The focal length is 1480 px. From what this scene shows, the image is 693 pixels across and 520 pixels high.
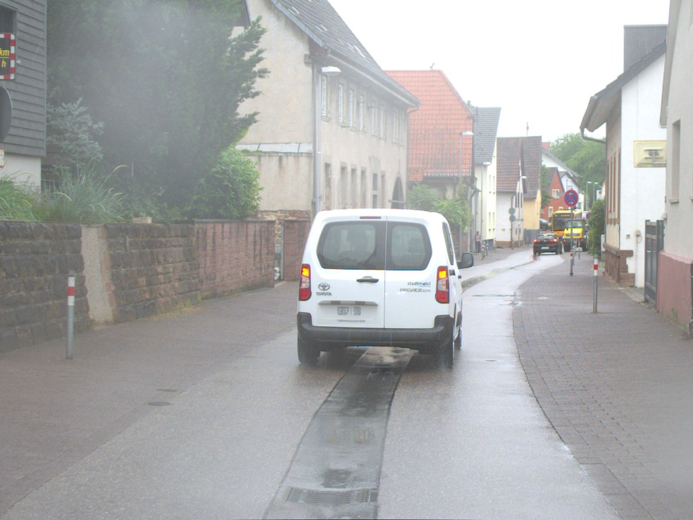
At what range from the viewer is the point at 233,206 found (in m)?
30.7

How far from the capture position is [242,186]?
101 feet

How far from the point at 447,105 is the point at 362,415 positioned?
6394 centimetres

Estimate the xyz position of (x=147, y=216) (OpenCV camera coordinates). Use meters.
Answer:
(-3.30, -0.71, 24.61)

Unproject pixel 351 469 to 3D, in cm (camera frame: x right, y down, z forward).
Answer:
(6, 225, 1605)

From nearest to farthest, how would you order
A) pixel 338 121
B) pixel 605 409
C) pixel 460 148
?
pixel 605 409
pixel 338 121
pixel 460 148

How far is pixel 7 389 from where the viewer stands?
1319cm

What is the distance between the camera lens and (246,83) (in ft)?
83.7

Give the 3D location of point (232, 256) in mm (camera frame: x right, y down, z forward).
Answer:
(-2250, -74, 29256)

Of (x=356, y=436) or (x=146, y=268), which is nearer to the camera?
(x=356, y=436)

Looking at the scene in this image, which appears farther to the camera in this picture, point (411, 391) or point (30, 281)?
point (30, 281)

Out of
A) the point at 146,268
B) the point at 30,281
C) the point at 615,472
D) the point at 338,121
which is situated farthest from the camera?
the point at 338,121

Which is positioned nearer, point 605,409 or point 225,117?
point 605,409

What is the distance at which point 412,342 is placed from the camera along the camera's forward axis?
52.6 feet

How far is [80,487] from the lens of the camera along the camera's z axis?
8.79 meters

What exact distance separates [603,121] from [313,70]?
922 cm

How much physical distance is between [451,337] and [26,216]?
549 centimetres

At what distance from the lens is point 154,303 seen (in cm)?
2282

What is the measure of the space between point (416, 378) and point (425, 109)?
50800 mm

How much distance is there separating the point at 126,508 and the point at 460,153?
69.4 metres

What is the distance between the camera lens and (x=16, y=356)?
52.3 feet

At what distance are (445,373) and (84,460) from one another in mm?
7134

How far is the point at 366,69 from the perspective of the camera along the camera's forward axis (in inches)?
2002
